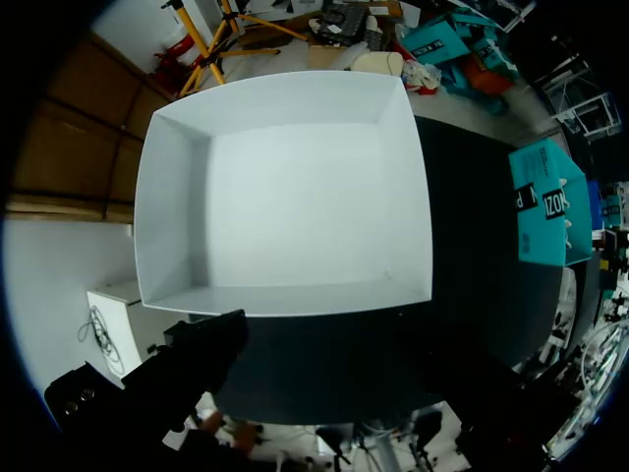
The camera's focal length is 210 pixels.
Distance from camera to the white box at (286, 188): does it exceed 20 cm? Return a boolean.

true

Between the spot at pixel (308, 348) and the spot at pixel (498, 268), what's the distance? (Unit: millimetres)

Around 459 mm, point to point.

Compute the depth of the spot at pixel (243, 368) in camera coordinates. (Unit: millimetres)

344 mm, roughly.

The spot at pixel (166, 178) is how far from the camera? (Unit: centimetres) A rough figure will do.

The depth is 26 cm.

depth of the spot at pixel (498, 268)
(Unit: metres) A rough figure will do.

0.36 m from the camera.

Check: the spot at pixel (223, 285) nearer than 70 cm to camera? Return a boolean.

true

